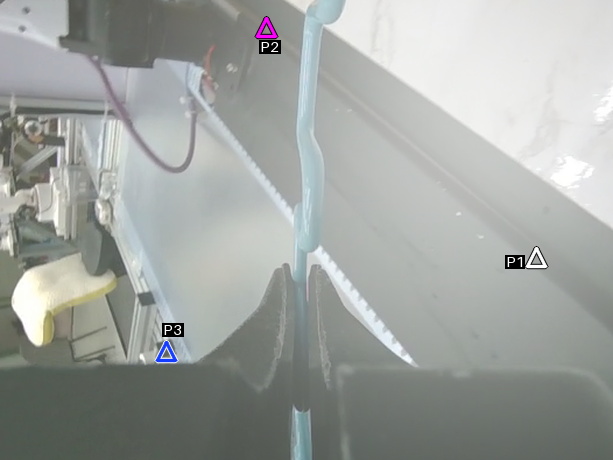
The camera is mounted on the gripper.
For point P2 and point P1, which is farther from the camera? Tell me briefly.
Point P2 is further away.
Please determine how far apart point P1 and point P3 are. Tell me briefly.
My estimate is 61.1 cm.
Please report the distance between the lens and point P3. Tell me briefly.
It's 72.0 cm away.
